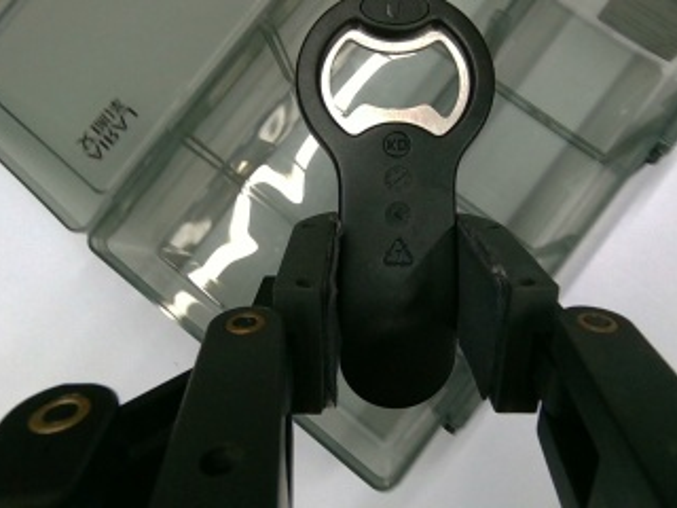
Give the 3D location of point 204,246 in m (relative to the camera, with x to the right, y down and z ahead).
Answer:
(-0.056, -0.003, 0.197)

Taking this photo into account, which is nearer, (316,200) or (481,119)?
(481,119)

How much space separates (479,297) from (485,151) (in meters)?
0.12

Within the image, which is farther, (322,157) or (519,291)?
(322,157)

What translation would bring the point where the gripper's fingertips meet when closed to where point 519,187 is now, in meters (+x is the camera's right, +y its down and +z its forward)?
(0.057, -0.029, 0.072)

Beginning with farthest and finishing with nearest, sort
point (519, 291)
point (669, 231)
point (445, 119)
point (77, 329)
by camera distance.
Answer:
point (77, 329) → point (669, 231) → point (445, 119) → point (519, 291)

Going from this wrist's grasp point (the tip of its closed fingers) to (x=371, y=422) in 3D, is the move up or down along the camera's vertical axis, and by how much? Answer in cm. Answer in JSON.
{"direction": "down", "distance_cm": 6.5}

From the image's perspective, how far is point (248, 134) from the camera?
199 millimetres

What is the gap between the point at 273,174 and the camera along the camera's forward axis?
0.20m

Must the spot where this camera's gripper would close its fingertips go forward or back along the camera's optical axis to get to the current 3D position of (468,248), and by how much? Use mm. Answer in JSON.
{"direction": "back", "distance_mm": 18}

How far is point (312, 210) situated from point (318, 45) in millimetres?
99

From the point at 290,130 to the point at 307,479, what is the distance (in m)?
0.14

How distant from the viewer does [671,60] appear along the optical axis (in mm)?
175

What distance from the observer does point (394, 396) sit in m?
0.10

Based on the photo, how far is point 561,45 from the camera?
0.19 m

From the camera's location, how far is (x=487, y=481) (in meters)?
0.17

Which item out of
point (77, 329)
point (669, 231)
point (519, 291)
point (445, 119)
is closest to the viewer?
point (519, 291)

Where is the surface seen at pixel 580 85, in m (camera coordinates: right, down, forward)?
(0.101, -0.070, 0.184)

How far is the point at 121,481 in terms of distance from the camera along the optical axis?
0.06 meters

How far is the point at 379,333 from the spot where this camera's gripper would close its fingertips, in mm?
21

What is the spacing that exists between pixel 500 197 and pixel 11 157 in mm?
203

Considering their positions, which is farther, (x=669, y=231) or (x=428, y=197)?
(x=669, y=231)

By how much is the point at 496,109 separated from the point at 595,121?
0.04 m

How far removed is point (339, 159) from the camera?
0.10m

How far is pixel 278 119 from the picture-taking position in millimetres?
198

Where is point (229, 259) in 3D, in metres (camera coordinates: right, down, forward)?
(-0.045, 0.002, 0.195)

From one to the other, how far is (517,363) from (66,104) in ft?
0.69
